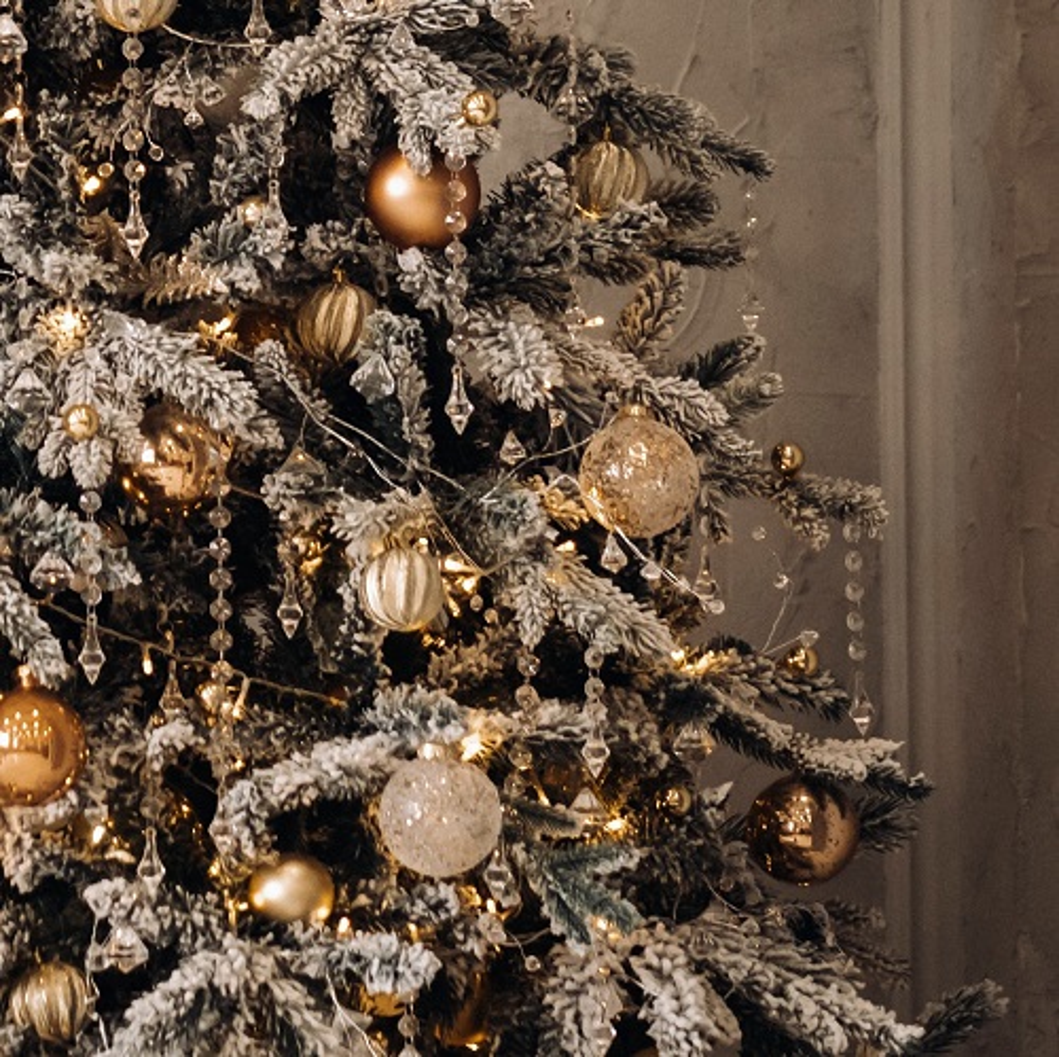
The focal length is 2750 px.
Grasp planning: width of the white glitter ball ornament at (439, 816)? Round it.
8 cm.
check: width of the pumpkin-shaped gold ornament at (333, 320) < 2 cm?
No.
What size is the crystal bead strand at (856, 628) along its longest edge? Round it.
15 cm.
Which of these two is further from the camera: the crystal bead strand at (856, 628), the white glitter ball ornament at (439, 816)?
The crystal bead strand.
